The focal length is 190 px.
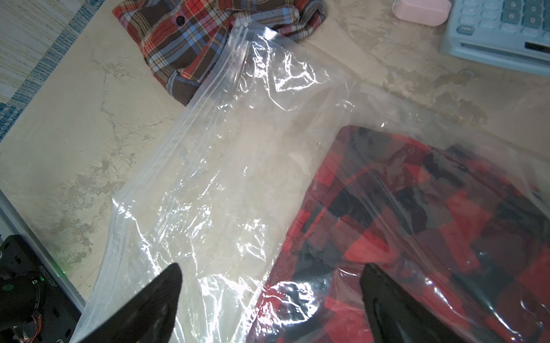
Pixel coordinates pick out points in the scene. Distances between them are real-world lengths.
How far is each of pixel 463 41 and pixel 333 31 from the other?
0.156 metres

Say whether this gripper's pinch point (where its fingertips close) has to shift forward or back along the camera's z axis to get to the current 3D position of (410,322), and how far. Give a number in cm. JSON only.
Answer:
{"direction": "back", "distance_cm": 3.0}

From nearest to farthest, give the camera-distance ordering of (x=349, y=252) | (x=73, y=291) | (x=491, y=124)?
1. (x=349, y=252)
2. (x=491, y=124)
3. (x=73, y=291)

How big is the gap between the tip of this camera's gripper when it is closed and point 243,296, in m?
0.197

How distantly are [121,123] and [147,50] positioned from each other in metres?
0.123

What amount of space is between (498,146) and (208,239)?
15.20 inches

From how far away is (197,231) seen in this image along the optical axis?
0.278 metres

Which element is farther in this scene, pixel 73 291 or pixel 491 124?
pixel 73 291

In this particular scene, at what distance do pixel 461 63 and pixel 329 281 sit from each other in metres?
0.312

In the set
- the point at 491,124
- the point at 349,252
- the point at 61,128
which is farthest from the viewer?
the point at 61,128

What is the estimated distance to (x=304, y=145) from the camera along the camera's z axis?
0.271m

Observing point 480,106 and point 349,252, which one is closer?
point 349,252

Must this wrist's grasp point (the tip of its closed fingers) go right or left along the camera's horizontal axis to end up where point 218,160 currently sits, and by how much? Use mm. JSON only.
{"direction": "left", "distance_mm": 80}

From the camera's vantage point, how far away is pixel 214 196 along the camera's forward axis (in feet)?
0.925

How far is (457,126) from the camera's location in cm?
24.4

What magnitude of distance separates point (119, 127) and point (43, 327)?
29.1cm

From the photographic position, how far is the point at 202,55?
0.267 meters

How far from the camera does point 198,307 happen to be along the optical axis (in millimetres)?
263

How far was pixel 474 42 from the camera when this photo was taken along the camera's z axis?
22.6 cm

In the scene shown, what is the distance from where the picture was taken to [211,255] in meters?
0.270

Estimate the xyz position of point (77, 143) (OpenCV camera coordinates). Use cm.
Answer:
(-33.8, -4.4, 33.5)

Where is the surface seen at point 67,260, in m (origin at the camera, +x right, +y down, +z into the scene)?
(-0.326, 0.134, 0.307)

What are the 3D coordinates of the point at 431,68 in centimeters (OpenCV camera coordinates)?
(21.5, -12.8, 25.9)

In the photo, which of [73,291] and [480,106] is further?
[73,291]

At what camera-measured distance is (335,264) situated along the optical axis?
0.214 metres

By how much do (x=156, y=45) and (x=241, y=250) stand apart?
0.299m

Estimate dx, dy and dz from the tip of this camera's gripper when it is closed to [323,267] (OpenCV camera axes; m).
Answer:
(0.058, 0.052, 0.122)
